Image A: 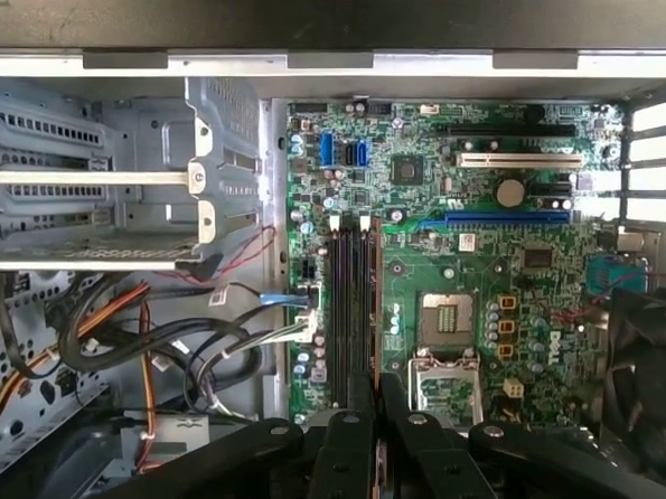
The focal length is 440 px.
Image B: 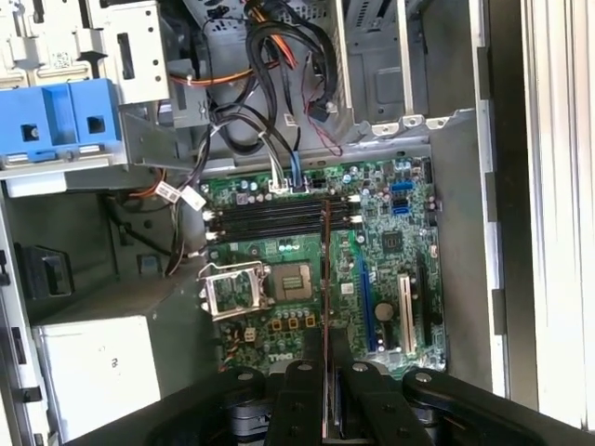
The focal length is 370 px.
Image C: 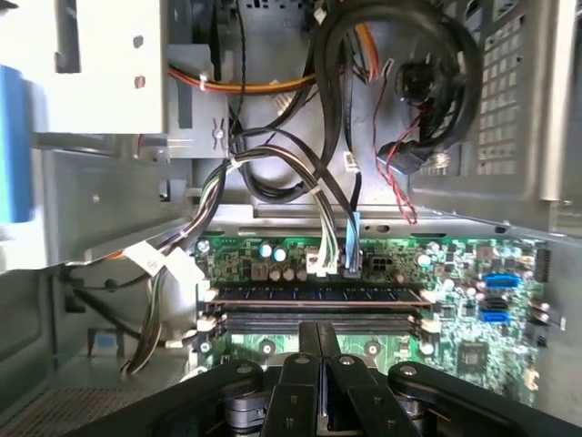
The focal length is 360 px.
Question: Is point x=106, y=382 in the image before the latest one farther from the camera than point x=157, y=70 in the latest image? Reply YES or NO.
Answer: YES

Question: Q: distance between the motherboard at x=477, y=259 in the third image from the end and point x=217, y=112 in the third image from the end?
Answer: about 20.9 cm

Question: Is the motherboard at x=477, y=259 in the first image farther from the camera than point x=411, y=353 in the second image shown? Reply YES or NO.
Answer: NO

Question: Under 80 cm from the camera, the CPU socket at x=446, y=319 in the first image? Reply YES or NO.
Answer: YES

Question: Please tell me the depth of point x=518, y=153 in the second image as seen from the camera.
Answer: about 22.4 cm

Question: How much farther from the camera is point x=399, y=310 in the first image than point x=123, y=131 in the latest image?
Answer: 23.4 cm

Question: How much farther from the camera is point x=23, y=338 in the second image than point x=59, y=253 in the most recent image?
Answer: 14.4 cm

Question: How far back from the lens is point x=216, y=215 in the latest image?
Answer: about 25.1 cm

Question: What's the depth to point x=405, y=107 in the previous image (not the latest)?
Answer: about 24.0 cm

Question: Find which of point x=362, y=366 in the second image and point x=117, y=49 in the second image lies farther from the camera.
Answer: point x=117, y=49 in the second image

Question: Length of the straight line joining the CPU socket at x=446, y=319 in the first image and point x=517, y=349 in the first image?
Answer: about 6.1 cm

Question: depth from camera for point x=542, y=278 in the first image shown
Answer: about 32.7 cm

